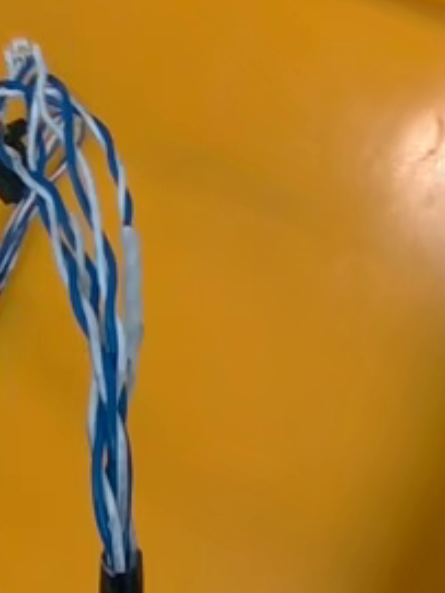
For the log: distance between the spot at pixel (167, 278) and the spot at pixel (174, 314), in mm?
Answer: 11 mm
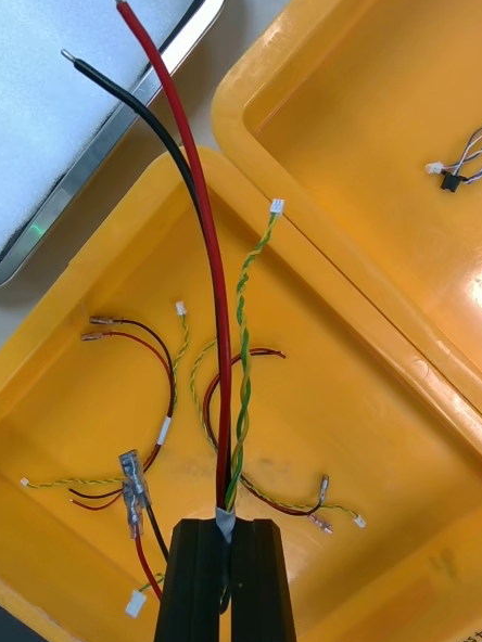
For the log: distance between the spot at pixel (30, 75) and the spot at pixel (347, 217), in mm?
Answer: 210 mm
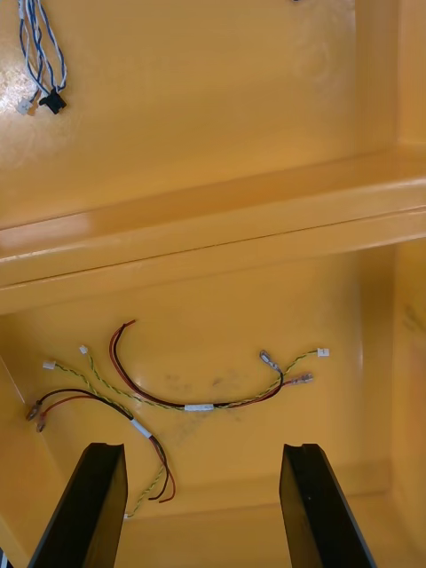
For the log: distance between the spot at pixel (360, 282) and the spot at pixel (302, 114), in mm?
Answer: 118 mm
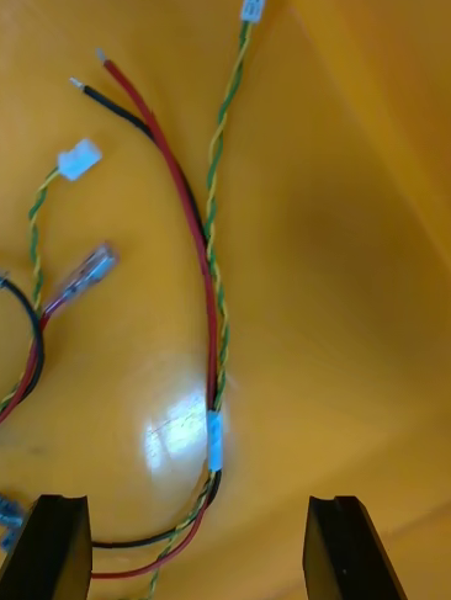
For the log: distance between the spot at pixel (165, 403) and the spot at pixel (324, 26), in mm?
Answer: 105 mm
